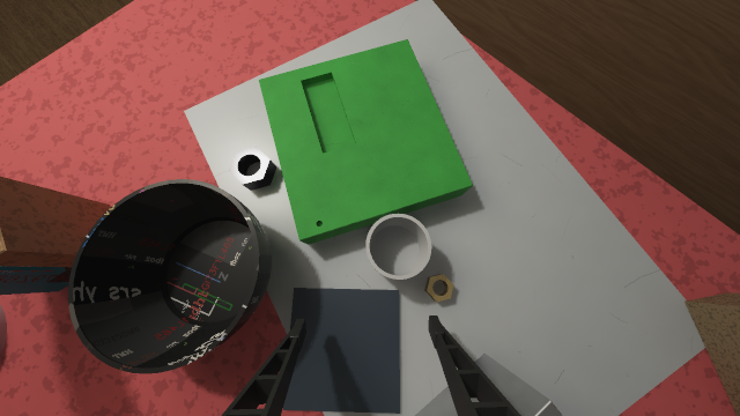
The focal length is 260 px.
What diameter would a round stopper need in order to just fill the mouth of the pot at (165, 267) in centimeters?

Approximately 11.3 centimeters.

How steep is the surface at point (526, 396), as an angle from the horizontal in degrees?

Approximately 90 deg.

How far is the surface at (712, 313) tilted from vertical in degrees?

Approximately 0 deg.

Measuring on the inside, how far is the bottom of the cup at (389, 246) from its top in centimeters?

Approximately 3.2 centimeters.

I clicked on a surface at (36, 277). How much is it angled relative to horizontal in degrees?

Approximately 90 deg.

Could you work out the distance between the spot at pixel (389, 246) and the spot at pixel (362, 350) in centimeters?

Approximately 8.3 centimeters.

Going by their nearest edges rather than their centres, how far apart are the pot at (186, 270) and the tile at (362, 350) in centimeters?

Approximately 2.1 centimeters.

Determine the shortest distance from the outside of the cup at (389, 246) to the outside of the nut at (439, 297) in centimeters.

Approximately 1.2 centimeters.

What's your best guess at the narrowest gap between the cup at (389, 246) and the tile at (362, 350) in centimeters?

Approximately 1.0 centimeters.

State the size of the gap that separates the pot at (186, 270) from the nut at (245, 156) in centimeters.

Approximately 2.0 centimeters.

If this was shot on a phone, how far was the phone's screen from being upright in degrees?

Approximately 76 deg.

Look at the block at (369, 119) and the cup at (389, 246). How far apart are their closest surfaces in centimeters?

Approximately 0.4 centimeters.

